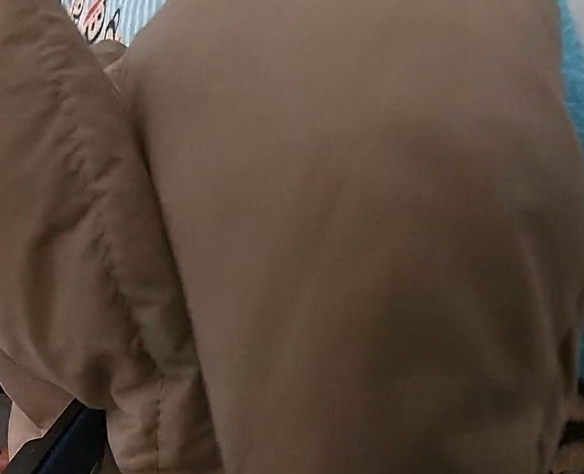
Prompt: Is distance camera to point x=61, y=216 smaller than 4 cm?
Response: no

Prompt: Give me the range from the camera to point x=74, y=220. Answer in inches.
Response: 2.9 in

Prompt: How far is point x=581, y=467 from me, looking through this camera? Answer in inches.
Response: 2.6 in

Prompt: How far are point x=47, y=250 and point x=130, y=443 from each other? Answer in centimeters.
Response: 4.7 cm

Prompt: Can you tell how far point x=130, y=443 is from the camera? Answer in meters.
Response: 0.076 m

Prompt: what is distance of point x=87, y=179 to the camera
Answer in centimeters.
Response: 7.2 cm

